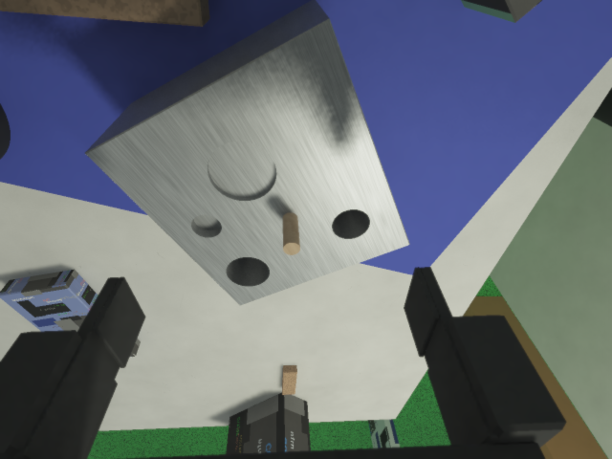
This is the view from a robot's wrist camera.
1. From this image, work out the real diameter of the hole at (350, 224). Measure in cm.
2.0 cm
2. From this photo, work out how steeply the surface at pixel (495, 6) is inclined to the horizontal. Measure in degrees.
90°
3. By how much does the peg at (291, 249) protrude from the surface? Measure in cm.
2.2 cm
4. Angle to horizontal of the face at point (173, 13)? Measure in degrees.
0°
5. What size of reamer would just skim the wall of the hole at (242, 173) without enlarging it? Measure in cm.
3.0 cm
